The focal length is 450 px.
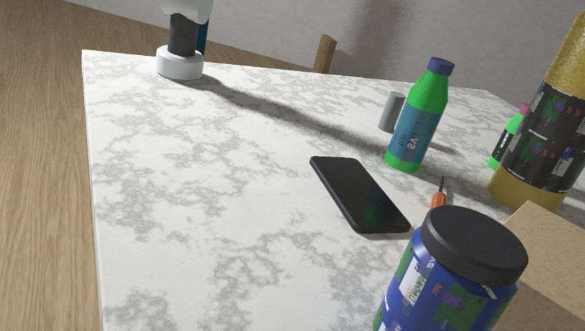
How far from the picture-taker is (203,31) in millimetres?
1811

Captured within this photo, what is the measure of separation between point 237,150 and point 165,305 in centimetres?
25.0

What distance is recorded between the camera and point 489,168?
26.29 inches

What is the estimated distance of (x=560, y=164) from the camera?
0.524 metres

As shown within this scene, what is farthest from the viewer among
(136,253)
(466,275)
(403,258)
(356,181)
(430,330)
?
(356,181)

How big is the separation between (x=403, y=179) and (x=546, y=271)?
23.4cm

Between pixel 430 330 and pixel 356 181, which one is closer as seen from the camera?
pixel 430 330

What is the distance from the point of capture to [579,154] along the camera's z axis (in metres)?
0.517

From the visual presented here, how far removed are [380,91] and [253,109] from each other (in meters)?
0.332

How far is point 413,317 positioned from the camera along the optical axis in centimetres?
28.7

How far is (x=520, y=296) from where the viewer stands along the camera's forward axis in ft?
1.105

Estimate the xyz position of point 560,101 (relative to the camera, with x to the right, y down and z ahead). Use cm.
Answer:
(30.4, -7.2, 50.6)

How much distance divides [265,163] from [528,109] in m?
0.332

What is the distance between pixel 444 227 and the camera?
281 millimetres

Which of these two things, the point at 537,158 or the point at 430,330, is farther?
the point at 537,158

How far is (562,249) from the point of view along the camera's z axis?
1.273 feet

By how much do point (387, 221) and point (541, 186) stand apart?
222 mm

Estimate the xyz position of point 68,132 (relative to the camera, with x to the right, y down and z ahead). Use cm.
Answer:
(-99.9, -14.9, 198.9)

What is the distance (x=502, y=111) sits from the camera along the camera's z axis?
96.7cm

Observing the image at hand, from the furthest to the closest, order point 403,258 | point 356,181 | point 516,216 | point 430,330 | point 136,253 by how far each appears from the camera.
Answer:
point 356,181 → point 516,216 → point 136,253 → point 403,258 → point 430,330

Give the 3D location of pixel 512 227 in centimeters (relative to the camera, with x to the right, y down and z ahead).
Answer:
(19.8, 5.6, 40.1)

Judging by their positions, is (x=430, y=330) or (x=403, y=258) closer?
(x=430, y=330)

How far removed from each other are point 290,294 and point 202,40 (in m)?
1.645
